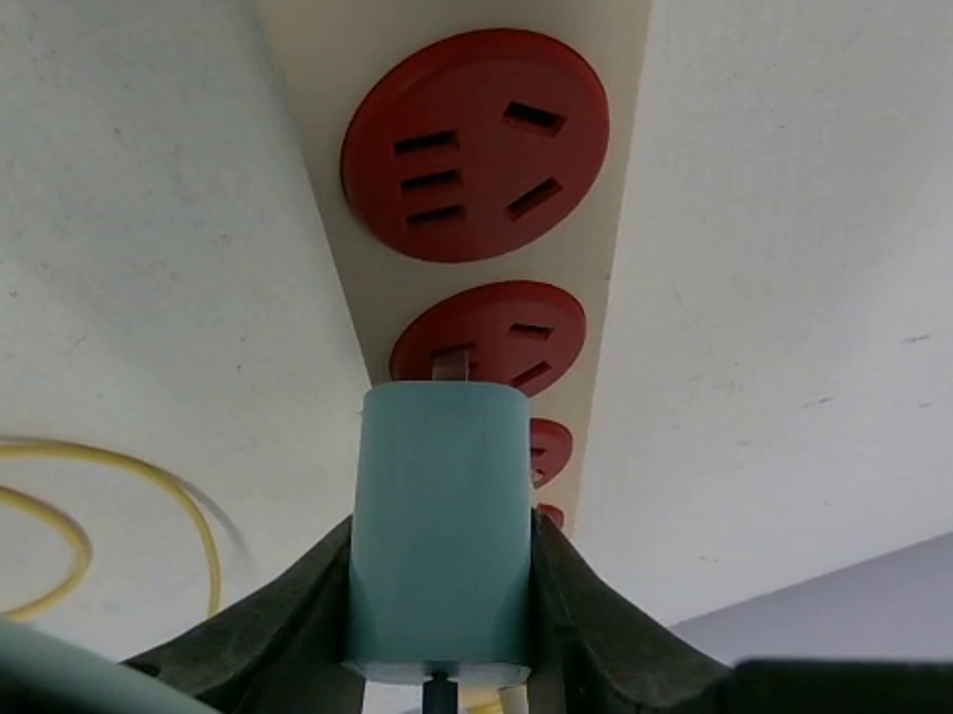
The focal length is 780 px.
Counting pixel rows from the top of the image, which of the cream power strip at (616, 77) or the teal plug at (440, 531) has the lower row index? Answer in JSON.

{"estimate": "the cream power strip"}

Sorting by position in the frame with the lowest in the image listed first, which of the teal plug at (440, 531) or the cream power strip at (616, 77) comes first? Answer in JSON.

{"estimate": "the teal plug"}

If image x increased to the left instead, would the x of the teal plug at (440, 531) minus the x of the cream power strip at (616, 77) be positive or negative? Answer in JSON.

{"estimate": "positive"}

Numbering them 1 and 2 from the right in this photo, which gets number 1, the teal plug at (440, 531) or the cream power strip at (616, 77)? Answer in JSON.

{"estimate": "the cream power strip"}

